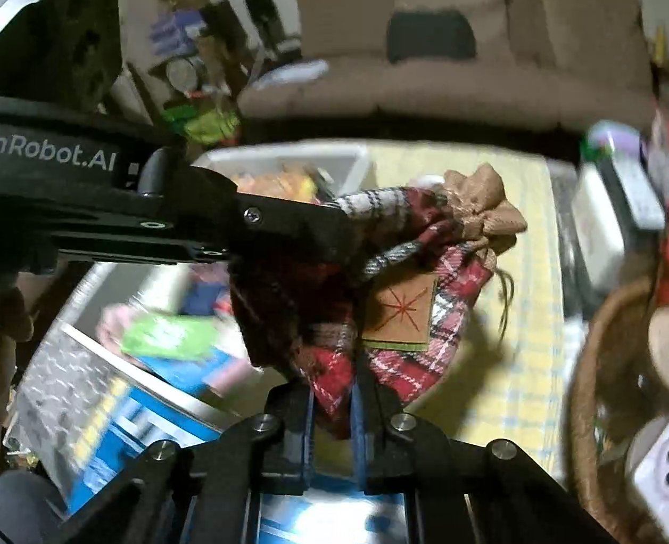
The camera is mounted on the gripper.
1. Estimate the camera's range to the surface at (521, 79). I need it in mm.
872 millimeters
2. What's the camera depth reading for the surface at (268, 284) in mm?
122 millimeters
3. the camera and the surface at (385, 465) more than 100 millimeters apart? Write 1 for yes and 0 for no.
0
